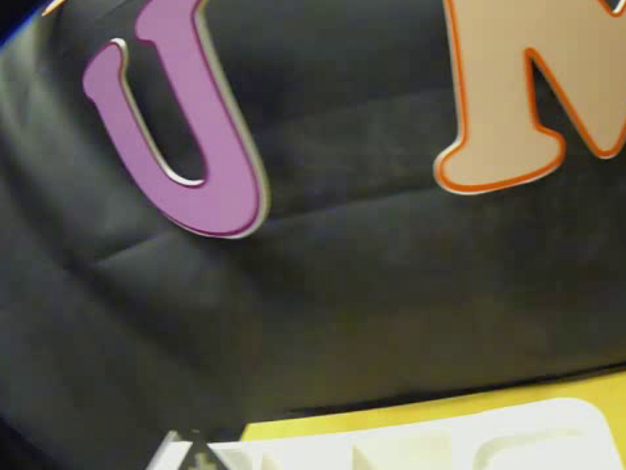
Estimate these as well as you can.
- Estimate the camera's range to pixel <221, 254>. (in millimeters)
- 500 millimeters
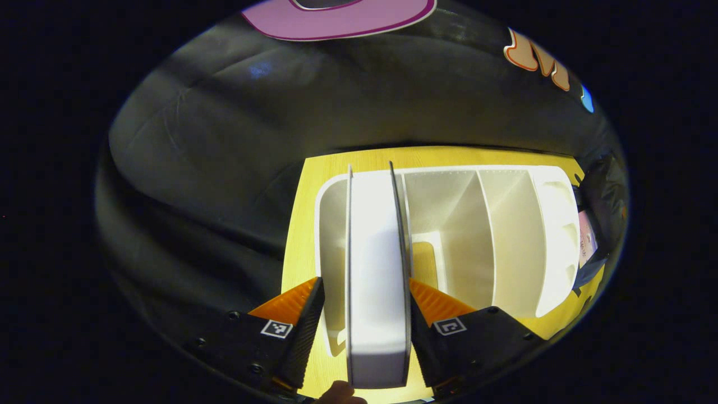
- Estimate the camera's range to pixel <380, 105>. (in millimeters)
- 280 millimeters
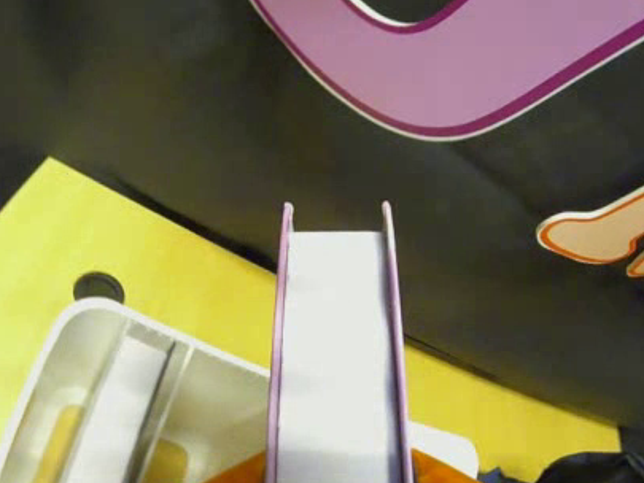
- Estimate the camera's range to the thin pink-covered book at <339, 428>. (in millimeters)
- 117 millimeters
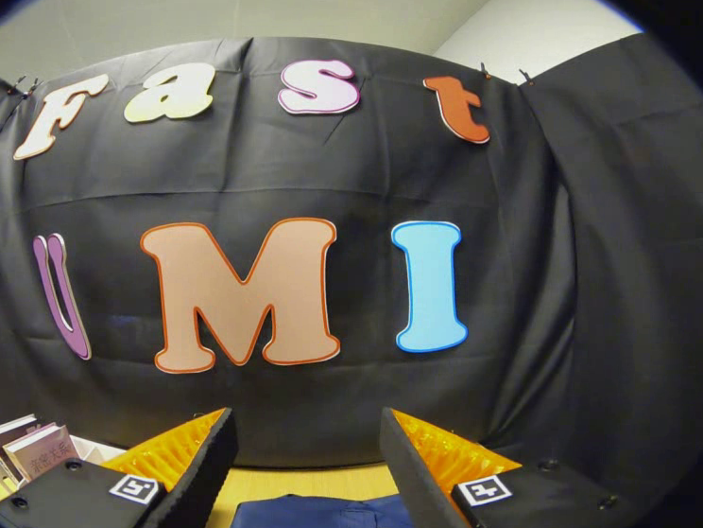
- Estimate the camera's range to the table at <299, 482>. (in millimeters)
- 533 millimeters
